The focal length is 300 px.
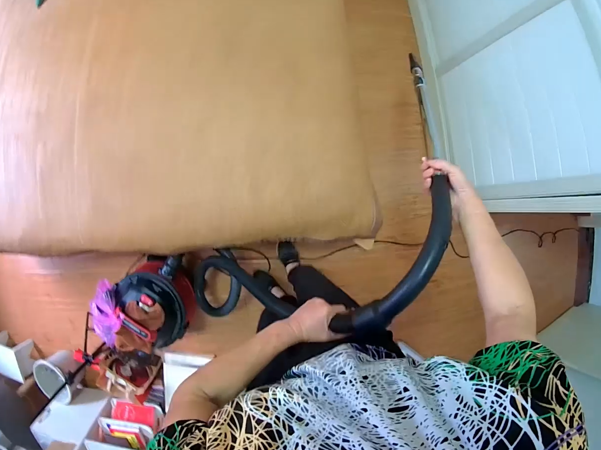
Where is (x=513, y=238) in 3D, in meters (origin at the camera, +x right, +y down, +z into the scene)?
(1.537, 0.128, 1.809)

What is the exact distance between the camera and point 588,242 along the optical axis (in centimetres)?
180.0

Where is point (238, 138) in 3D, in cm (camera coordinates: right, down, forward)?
(-17.6, -24.0, 81.3)

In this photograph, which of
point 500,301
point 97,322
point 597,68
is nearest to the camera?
point 500,301

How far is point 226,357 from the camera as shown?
451mm

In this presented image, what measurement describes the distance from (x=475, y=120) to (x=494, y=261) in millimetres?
1071

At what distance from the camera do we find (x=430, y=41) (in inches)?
53.86

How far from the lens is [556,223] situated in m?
1.694

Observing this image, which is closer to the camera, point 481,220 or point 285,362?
point 481,220

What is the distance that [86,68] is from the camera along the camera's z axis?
732mm

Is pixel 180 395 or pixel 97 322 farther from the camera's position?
pixel 97 322

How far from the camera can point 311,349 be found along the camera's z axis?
53.7 centimetres

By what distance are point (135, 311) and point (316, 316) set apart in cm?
64.8

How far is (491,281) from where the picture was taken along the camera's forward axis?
15.59 inches

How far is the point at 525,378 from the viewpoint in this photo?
203 mm

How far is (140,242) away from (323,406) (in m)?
0.763

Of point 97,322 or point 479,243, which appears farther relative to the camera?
point 97,322

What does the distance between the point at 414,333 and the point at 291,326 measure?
1.687m

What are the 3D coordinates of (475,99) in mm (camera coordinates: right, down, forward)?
(803, -575, 1145)

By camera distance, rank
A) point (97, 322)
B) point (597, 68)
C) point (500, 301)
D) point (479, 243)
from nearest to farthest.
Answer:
point (500, 301), point (479, 243), point (597, 68), point (97, 322)

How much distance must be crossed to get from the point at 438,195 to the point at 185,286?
992 millimetres

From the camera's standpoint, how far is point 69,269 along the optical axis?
124.8 cm

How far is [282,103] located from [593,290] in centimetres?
340.7
